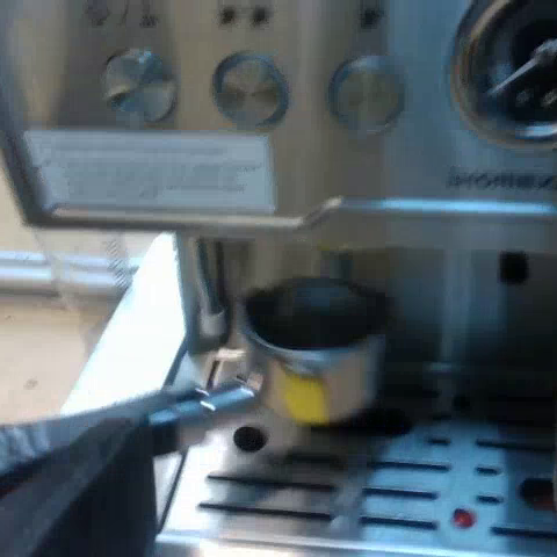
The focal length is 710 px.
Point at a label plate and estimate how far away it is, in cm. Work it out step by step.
Location: (150, 168)
Opposite edges: (33, 171), (272, 173)
Size in the image = sqrt((272 - 33)^2 + (173 - 171)^2) = 239 px
True size ≈ 7.2 cm
Distance = focal length * true size / size in the image = 710 * 7.2 / 239 = 21.4 cm
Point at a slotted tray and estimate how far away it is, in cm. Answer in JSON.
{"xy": [446, 476], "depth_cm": 35.2}
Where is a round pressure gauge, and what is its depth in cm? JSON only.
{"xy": [544, 58], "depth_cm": 17.4}
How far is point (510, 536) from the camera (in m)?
0.328
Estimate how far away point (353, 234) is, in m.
0.215
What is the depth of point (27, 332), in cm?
51.8
